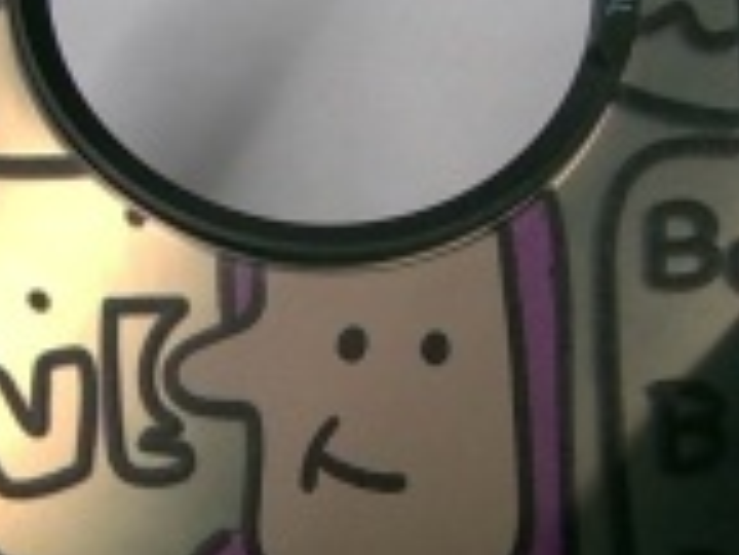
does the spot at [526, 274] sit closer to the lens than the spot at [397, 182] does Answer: yep
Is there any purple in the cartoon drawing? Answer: Yes, there are purple areas beside the cartoon face.
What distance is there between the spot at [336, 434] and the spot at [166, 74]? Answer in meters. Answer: 0.098 meters
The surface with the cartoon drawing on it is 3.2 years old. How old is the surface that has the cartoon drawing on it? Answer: It is 3.2 years old.
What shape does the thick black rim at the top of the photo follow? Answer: It follows a round curve, like the lower part of a circle.
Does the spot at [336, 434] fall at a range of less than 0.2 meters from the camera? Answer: yep
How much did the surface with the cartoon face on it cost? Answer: Can't tell from the photo.
